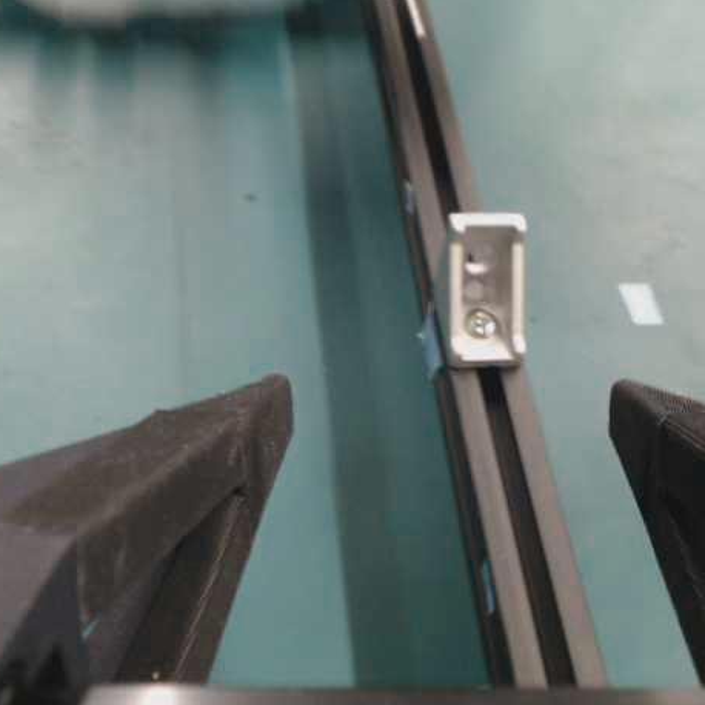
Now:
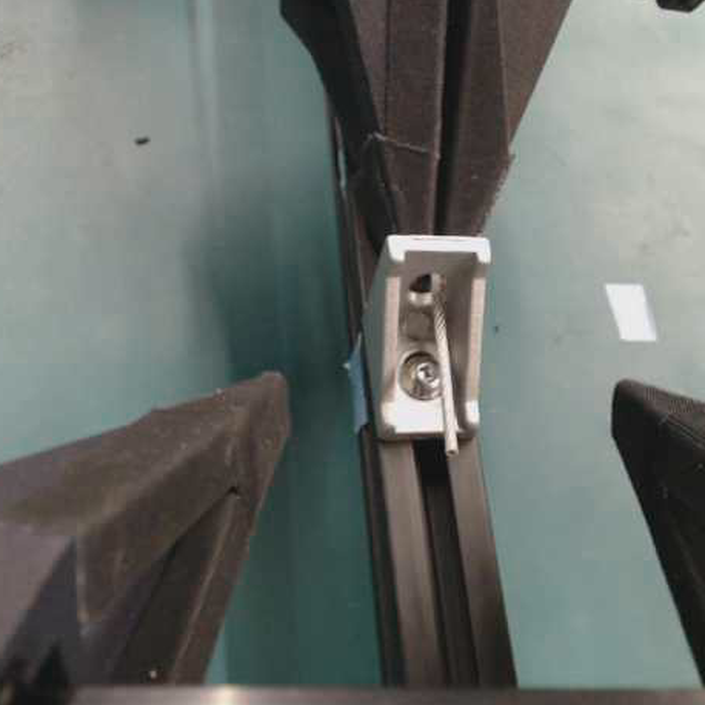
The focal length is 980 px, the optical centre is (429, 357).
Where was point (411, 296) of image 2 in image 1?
[469, 265]
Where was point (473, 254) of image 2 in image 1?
[513, 226]
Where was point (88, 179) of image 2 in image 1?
[210, 219]
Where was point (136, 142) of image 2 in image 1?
[242, 198]
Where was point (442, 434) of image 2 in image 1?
[498, 360]
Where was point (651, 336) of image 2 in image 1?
[658, 320]
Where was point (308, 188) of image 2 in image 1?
[378, 221]
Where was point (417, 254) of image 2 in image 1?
[473, 228]
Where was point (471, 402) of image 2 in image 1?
[518, 336]
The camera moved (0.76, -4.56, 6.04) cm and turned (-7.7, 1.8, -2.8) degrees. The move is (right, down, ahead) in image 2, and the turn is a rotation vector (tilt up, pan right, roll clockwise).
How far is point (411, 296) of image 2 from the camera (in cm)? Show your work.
In image 1: (469, 265)
Lens distortion: small
Without the rotation = (469, 265) rotated by (7.7, -1.8, 2.8) degrees = (447, 131)
Shift in y = 131 − 296 = -165 px
Pixels from centre = 131 − 357 = -226 px
Depth = (focal length × move down − pixels from centre × move ahead) / shift = (980 × (-4.56) − (-226) × 6.04) / (-165) = (-4468.8 − (-1365.04)) / (-165) = -3103.76 / (-165) = 18.8 cm
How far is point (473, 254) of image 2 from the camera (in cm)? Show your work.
In image 1: (513, 226)
Lens distortion: small
Without the rotation = (513, 226) rotated by (7.7, -1.8, 2.8) degrees = (494, 93)
Shift in y = 93 − 254 = -161 px
Pixels from centre = 93 − 357 = -264 px
Depth = (focal length × move down − pixels from centre × move ahead) / shift = (980 × (-4.56) − (-264) × 6.04) / (-161) = (-4468.8 − (-1594.56)) / (-161) = -2874.24 / (-161) = 17.9 cm
